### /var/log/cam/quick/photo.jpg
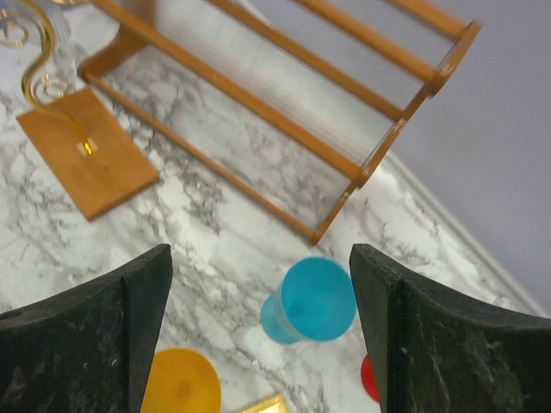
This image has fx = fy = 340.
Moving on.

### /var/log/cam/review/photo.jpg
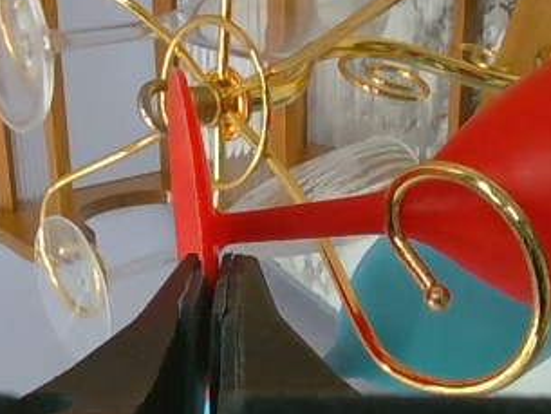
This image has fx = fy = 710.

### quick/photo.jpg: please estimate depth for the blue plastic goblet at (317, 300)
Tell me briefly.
Somewhere near 40.3 cm.

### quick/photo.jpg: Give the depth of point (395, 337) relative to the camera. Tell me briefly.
Point (395, 337) sits about 9.7 cm away.

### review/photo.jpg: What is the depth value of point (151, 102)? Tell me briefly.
21.7 cm.

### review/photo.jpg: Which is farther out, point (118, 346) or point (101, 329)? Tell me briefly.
Point (101, 329) lies farther out.

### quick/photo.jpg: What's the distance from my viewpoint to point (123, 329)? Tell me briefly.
It's about 9.9 cm away.

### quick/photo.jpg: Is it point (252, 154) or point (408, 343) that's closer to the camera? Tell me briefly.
Should be point (408, 343).

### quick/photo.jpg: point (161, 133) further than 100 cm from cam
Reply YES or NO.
NO.

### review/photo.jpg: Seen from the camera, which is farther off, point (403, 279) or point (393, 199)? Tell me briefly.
Point (403, 279) is farther.

